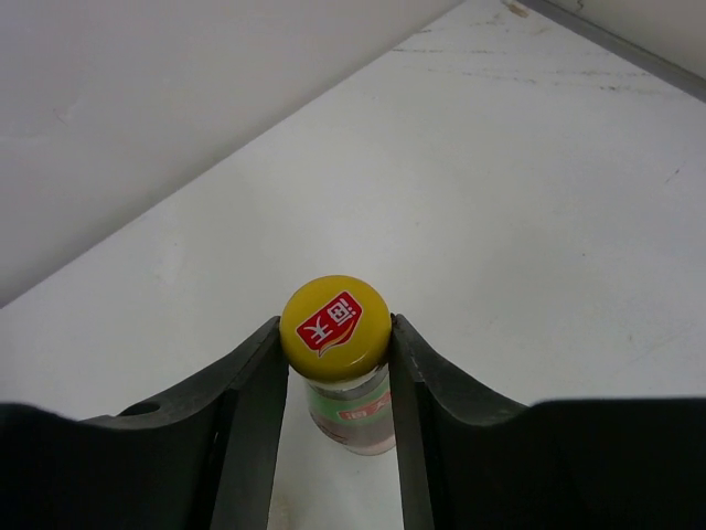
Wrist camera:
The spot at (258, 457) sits 98 mm from the camera.
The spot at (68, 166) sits 405 mm from the camera.
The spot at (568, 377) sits 273 mm from the camera.
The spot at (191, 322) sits 376 mm from the camera.
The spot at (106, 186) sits 436 mm from the camera.
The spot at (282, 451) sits 302 mm from the camera.
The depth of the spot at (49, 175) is 402 mm.
